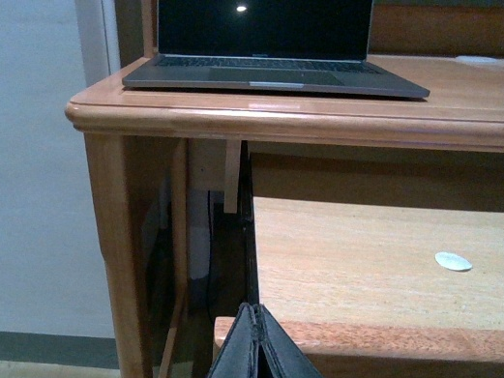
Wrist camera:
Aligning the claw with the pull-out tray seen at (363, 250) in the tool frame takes 4.1 in to the right and 3.4 in down.
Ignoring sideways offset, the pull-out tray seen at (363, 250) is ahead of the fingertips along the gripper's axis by 6.8 in.
